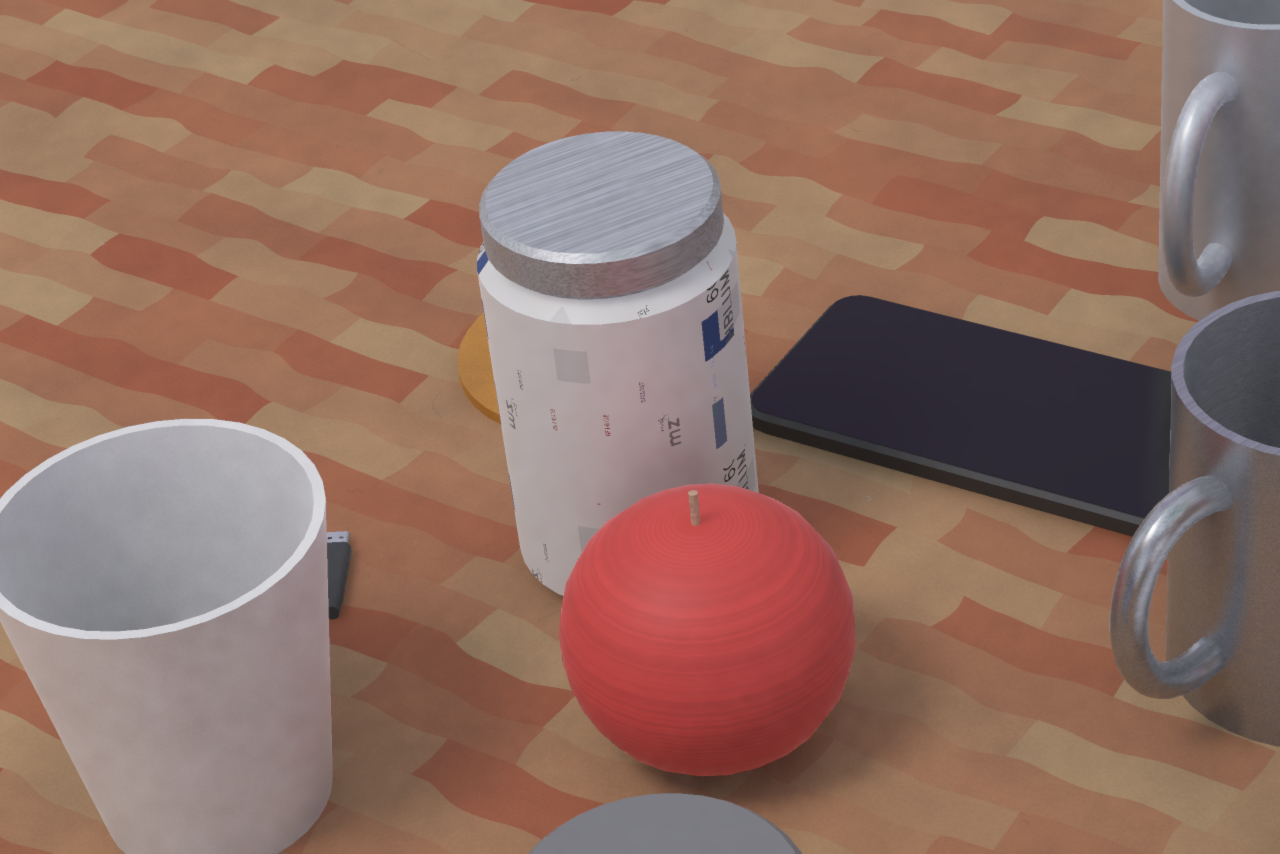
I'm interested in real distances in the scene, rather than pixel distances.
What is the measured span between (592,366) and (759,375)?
0.523ft

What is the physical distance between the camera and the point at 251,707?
72.4cm

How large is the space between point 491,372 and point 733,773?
0.22 meters

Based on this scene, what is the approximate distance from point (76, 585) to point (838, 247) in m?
0.33

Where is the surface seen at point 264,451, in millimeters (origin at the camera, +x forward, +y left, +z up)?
(758, 102, -7)

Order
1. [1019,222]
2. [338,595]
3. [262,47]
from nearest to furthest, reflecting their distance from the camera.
1. [338,595]
2. [1019,222]
3. [262,47]

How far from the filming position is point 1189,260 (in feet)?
2.86

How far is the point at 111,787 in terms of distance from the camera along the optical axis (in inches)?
29.25

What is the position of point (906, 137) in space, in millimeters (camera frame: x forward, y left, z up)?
(1038, -99, 107)

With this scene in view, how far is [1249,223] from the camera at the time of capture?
894 millimetres

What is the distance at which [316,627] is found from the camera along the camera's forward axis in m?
0.74

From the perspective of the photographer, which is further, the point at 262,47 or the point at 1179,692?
the point at 262,47

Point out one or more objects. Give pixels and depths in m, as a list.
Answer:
- jar (611, 334): 0.768 m
- mug (1215, 530): 0.734 m

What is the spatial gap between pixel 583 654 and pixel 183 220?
35.9 centimetres

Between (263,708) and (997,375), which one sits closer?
(263,708)

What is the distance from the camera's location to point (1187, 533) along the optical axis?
748 millimetres

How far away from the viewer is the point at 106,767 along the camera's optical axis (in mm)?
736

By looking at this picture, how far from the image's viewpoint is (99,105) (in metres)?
1.12
